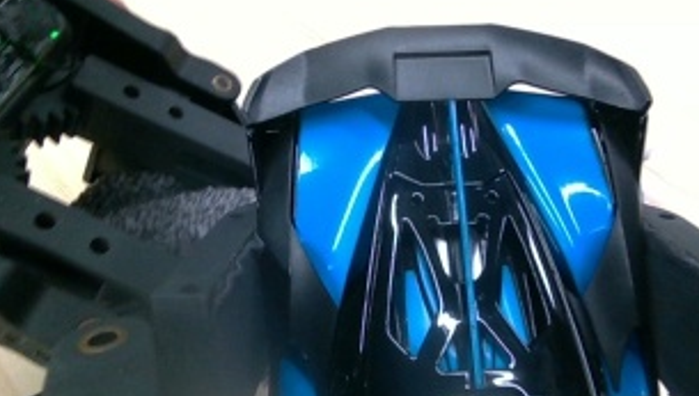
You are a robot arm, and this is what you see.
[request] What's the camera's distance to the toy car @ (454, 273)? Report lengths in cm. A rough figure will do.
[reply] 7 cm.
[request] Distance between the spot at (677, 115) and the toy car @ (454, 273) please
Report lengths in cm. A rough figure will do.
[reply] 22 cm.
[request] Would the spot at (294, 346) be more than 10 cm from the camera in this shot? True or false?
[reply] False.
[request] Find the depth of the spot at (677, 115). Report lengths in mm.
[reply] 231 mm.
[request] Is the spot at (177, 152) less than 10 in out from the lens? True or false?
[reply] True.
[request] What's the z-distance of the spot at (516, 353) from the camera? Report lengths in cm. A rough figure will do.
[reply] 7 cm.
